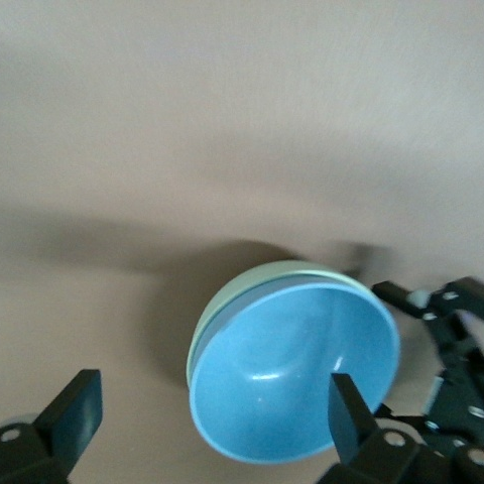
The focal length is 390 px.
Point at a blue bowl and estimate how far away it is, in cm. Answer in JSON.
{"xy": [264, 357], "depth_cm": 29.2}
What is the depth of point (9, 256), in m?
0.252
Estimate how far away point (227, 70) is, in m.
0.229
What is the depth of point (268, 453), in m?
0.260
